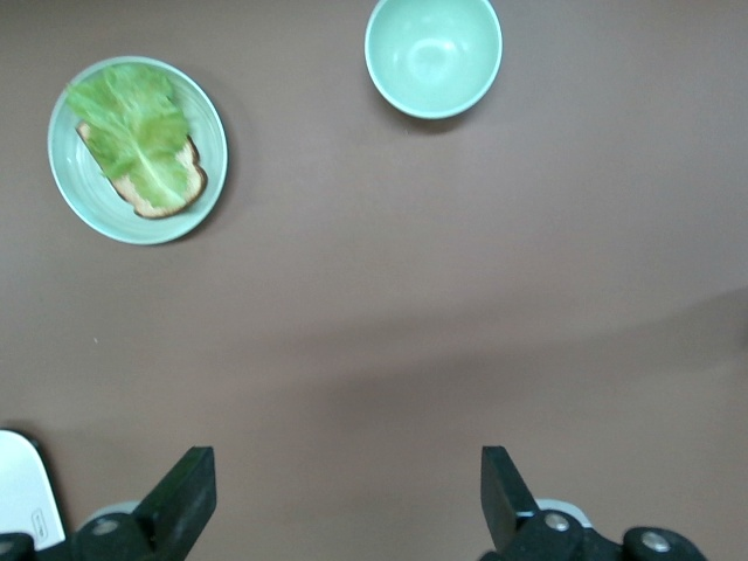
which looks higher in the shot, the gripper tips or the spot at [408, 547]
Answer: The gripper tips.
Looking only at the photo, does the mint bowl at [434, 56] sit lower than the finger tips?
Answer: No.
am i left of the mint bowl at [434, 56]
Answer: yes
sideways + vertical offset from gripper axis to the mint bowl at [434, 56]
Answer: 70 mm right and 279 mm up.
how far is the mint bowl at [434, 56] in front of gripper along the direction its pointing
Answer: 345 mm forward.
